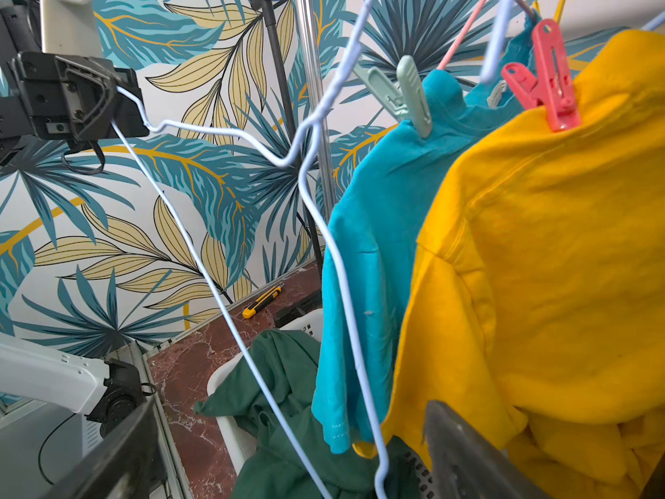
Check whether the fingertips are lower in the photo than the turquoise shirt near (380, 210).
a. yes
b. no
a.
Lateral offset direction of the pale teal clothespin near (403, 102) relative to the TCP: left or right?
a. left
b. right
b.
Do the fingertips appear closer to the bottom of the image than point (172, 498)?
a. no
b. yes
a.
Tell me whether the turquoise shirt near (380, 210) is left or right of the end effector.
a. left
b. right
b.
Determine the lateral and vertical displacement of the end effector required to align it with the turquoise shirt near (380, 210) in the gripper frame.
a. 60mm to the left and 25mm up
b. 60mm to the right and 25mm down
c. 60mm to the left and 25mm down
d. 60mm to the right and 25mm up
d.
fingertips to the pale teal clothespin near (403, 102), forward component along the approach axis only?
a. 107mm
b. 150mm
b.
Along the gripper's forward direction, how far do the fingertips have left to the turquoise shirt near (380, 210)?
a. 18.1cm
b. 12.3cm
b.
